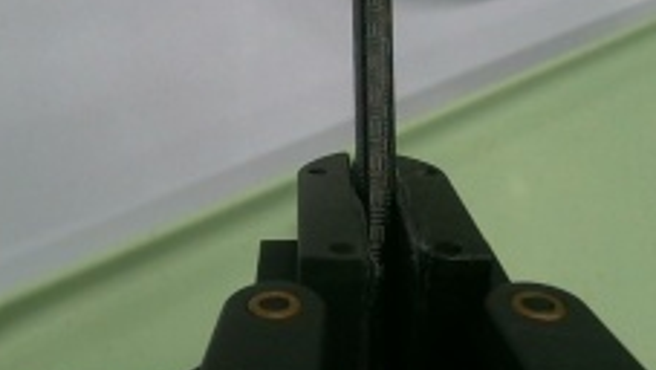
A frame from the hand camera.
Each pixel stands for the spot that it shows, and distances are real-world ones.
Query: What's the length of the vector from the spot at pixel (417, 330) to the spot at pixel (91, 264)? A rough figure will do.
Result: 4 inches.
Query: Quick one: depth of the spot at pixel (408, 180)? A rough figure will do.
Result: 4 inches.
Query: How far is the spot at pixel (143, 160) located from the spot at pixel (408, 180)? A rough figure will do.
Result: 4 inches.
Query: How far from the camera would you say the spot at pixel (417, 330) is? A rough figure will do.
Result: 3 inches.
